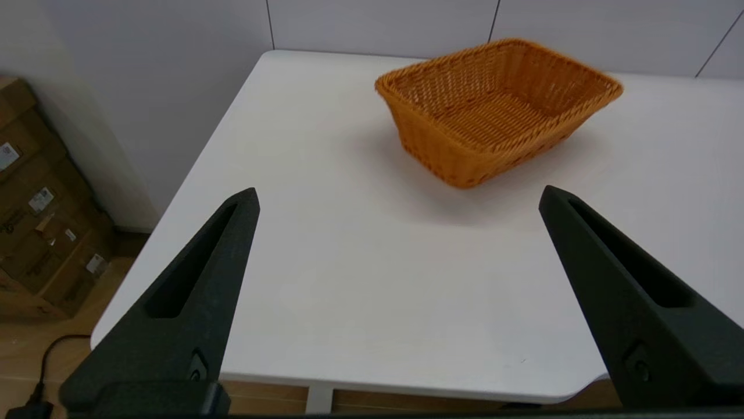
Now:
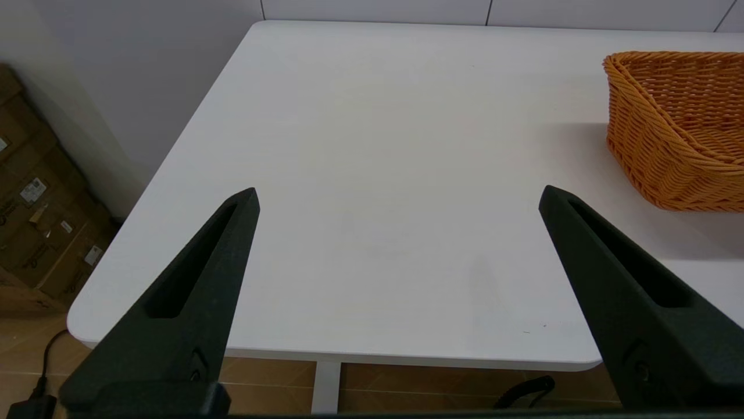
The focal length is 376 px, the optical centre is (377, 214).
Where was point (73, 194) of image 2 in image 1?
[79, 203]
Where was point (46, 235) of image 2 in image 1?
[51, 243]
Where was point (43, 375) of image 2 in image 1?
[40, 381]
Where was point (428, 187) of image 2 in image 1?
[424, 223]
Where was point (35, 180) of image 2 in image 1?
[43, 190]
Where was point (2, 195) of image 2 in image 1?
[11, 204]
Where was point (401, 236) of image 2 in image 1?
[398, 270]
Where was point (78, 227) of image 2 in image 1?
[82, 236]
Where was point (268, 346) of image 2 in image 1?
[274, 373]
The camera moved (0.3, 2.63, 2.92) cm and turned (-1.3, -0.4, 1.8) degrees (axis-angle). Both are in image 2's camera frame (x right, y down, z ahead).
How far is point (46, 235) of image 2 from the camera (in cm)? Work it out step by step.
Same point in image 1: (51, 243)
Lens distortion: small
With the camera's turn undone = (51, 243) rotated by (1.3, 0.4, -1.8) degrees = (57, 244)
Disparity in x = 57 - 46 = 11 px
Pixels from centre = 57 - 377 = -320 px
Depth = (focal length * move right - pixels from centre * move ahead) / disparity = (376 * 0.3 - (-320) * 2.92) / 11 = (112.8 - (-934.4)) / 11 = 1047.2 / 11 = 95.2 cm
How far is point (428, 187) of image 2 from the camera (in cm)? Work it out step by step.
Same point in image 1: (424, 223)
Lens distortion: small
With the camera's turn undone = (424, 223) rotated by (1.3, 0.4, -1.8) degrees = (427, 213)
Disparity in y = 213 - 187 = 26 px
Pixels from centre = 213 - 214 = -1 px
Depth = (focal length * move down - pixels from centre * move ahead) / disparity = (376 * 2.63 - (-1) * 2.92) / 26 = (988.88 - (-2.92)) / 26 = 991.8 / 26 = 38.1 cm
